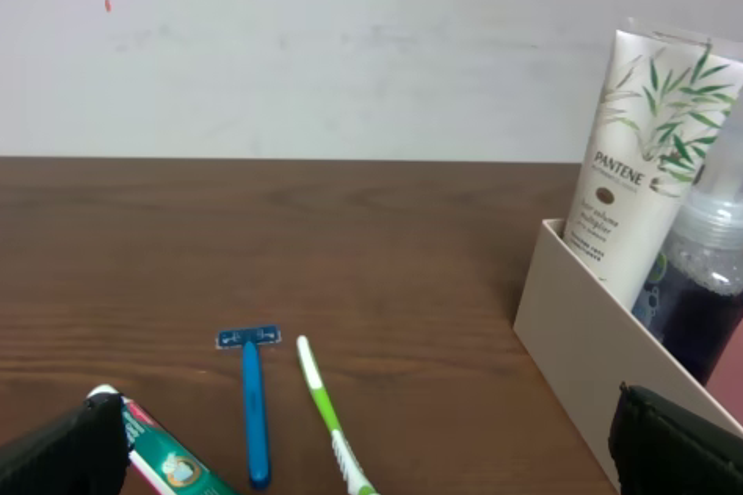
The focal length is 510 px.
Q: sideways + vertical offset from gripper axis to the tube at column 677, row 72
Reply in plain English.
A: To center the tube at column 677, row 72 on the tool axis, the gripper moves 15 centimeters right and 4 centimeters up.
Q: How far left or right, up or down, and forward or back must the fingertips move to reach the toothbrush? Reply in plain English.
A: The move that takes the tool tip to the toothbrush, in its own frame, is 0 centimeters right, 15 centimeters down and 10 centimeters forward.
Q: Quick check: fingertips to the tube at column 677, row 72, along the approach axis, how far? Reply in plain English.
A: Along where the gripper points, the separation between its tips and the tube at column 677, row 72 is 17 centimeters.
